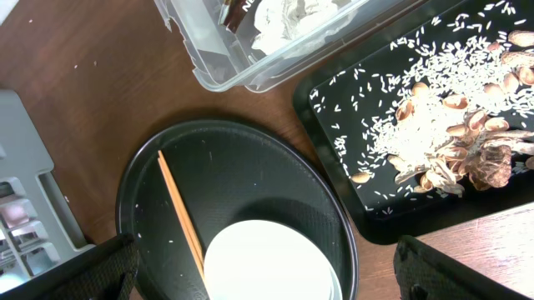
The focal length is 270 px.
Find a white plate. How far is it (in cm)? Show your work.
Location: (265, 265)
Edge pixels: (204, 260), (327, 260)
Size in the image = 327 - 204 = 123 px
Real size ≈ 16.6 cm
Depth = focal length · real size / size in the image = 270 · 16.6 / 123 = 36.4 cm
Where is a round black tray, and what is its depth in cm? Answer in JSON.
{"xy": [245, 179], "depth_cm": 35.0}
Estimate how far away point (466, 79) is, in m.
0.25
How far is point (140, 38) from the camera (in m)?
0.38
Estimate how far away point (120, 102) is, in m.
0.41
